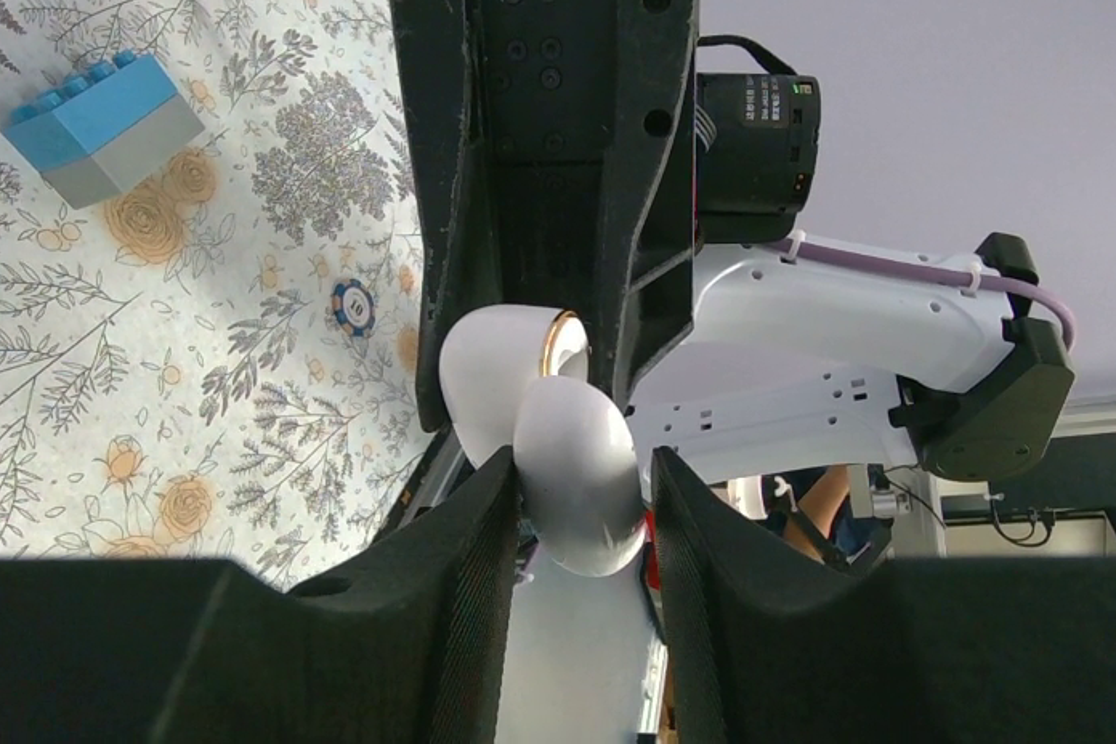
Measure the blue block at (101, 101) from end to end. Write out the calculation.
Physical span ~ 6.9 cm
Endpoints: (20, 151), (161, 66)
Span in pixels = sqrt((161 - 20)**2 + (151 - 66)**2) = 165 px
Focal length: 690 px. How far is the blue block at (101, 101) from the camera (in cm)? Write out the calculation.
Distance = focal length * physical span / span in pixels = 690 * 6.9 / 165 = 28.9 cm
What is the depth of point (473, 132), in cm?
18.6
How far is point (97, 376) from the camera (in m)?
0.301
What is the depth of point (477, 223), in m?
0.183
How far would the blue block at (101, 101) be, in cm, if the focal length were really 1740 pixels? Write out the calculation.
Distance = focal length * physical span / span in pixels = 1740 * 6.9 / 165 = 72.8 cm
